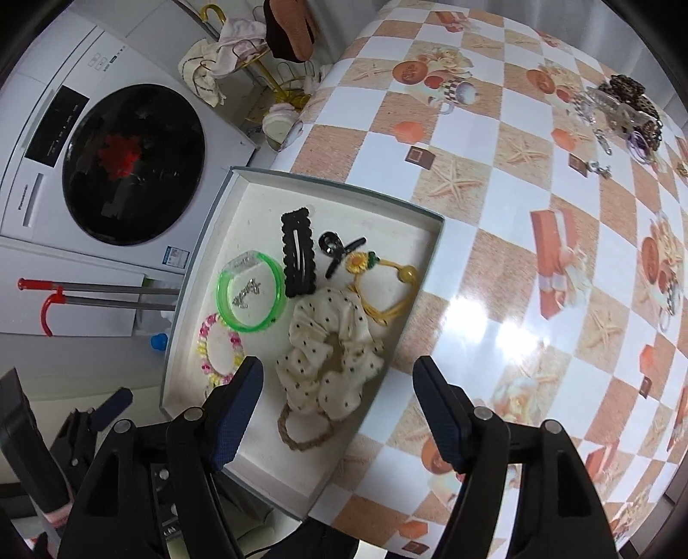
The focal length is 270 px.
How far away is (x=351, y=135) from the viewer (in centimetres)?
23.4

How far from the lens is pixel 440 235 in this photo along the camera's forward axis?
0.557 feet

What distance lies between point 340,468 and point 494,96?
419 millimetres

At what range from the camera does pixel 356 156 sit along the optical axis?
0.230 metres

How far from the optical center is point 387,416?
0.203 meters

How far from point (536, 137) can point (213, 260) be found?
370 millimetres

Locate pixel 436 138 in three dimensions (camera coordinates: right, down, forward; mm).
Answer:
(95, -148, 209)

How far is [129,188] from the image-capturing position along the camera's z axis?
0.536 m

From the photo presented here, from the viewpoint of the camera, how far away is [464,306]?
19.3cm

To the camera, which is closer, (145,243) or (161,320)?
(145,243)

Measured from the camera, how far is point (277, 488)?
21.4 cm

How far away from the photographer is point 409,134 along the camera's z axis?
217 mm

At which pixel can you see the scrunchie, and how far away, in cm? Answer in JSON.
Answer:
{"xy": [327, 357], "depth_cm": 19.6}

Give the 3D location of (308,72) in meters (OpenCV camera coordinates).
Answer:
(-0.107, -0.820, 0.724)

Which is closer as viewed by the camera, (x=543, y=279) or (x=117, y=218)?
(x=543, y=279)

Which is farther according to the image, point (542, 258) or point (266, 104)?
point (266, 104)

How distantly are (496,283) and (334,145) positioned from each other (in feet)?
0.655

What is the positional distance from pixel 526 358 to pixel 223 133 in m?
1.033
